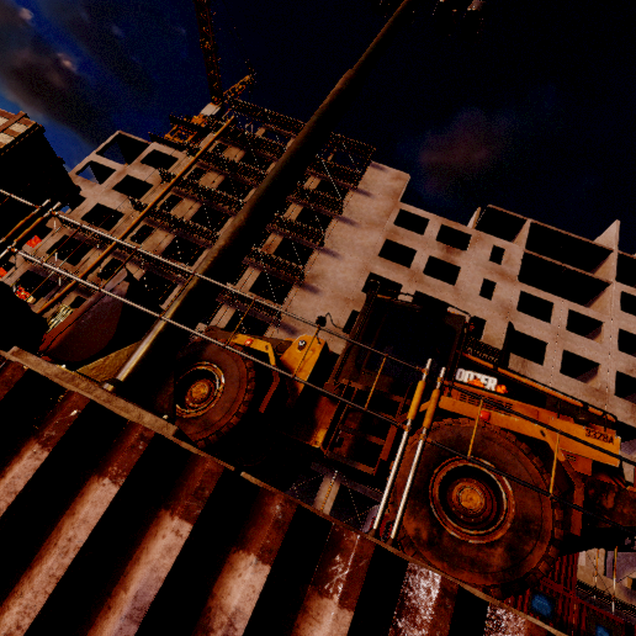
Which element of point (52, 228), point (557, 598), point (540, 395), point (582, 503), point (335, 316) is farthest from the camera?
point (52, 228)

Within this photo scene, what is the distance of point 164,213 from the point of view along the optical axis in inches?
1274

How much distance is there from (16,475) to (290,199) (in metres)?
35.7

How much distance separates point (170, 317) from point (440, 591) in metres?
2.97

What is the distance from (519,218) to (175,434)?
135 feet

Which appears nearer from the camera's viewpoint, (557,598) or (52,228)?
(557,598)

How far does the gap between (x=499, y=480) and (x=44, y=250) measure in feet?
121

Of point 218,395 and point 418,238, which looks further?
point 418,238

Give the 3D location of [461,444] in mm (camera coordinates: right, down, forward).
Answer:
(1763, 1545, 4845)

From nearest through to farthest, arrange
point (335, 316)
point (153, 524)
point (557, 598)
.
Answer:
point (153, 524), point (557, 598), point (335, 316)

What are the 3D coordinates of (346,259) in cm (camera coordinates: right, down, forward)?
(245, -495, 3311)

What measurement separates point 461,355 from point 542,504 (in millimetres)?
2684

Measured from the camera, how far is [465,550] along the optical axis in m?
4.23

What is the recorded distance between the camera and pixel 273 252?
3295 centimetres

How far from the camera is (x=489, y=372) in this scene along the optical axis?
21.3 feet

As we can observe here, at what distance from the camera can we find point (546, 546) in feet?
13.5

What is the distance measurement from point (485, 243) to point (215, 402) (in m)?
34.3

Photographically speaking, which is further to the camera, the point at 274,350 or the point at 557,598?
the point at 557,598

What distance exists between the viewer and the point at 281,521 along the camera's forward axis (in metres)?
2.33

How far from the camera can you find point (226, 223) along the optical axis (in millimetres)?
34104

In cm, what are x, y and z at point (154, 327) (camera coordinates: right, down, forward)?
(-151, 8, 367)

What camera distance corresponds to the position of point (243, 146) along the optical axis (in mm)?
38640

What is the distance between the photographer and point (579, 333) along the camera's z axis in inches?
1363
